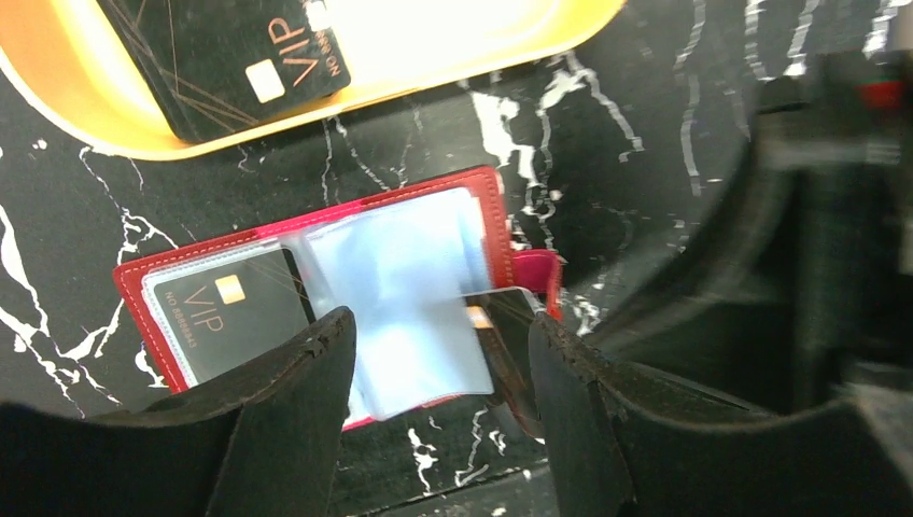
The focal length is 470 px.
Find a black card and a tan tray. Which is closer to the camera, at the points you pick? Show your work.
Black card: pixel (236, 307), depth ≈ 19.7 cm
Tan tray: pixel (420, 43), depth ≈ 17.5 cm
Comparison: 17.5 < 19.7
Closer: tan tray
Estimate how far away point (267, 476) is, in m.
0.077
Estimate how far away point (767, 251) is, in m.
0.099
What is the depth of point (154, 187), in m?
0.177
